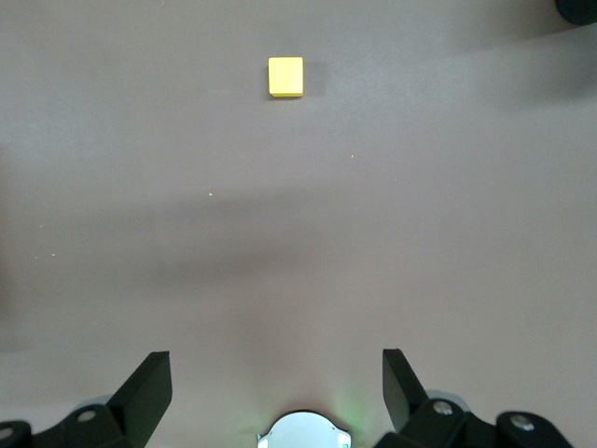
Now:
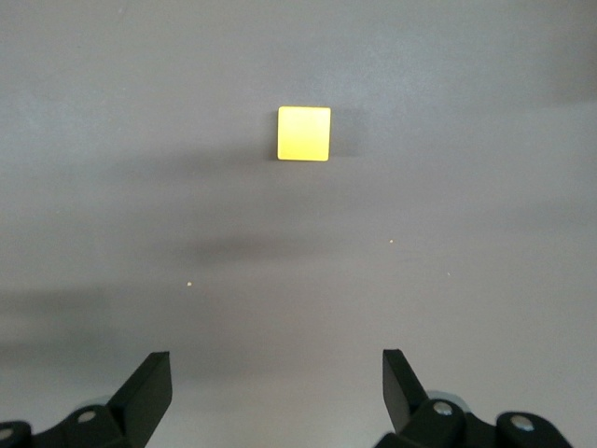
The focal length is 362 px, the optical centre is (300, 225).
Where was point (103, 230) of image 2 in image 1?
[149, 156]
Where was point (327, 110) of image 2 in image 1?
[300, 58]
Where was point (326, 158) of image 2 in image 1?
[301, 91]
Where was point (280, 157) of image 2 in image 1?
[271, 92]
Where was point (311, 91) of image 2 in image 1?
[290, 51]
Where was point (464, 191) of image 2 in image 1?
[400, 117]
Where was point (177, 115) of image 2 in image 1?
[201, 71]
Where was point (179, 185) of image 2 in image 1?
[202, 121]
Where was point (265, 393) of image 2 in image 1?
[267, 280]
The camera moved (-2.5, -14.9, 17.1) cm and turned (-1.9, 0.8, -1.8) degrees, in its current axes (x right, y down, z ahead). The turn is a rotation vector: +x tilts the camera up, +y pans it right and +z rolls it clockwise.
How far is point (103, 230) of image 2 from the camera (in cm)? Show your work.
Match in image 1: (149, 156)
Lens distortion: small
Without the rotation = (149, 156) rotated by (1.9, -0.8, 1.8) degrees = (144, 138)
Parallax in y = 138 - 230 = -92 px
Pixels from centre = 138 - 225 = -87 px
Depth = (focal length · move down - pixels from centre · move ahead) / parallax = (362 · (-14.9) - (-87) · 17.1) / (-92) = (-5393.8 - (-1487.7)) / (-92) = -3906.1 / (-92) = 42.5 cm
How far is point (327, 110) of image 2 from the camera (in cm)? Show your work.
Match in image 1: (300, 58)
Lens distortion: small
Without the rotation = (300, 58) rotated by (1.9, -0.8, 1.8) degrees = (300, 43)
Parallax in y = 43 - 110 = -67 px
Pixels from centre = 43 - 225 = -182 px
Depth = (focal length · move down - pixels from centre · move ahead) / parallax = (362 · (-14.9) - (-182) · 17.1) / (-67) = (-5393.8 - (-3112.2)) / (-67) = -2281.6 / (-67) = 34.1 cm
